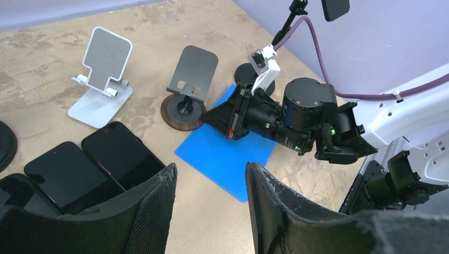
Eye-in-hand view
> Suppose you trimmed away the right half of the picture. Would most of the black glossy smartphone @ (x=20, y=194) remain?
yes
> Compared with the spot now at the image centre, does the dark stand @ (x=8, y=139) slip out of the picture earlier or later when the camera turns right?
earlier
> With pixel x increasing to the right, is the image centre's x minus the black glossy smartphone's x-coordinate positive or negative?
positive
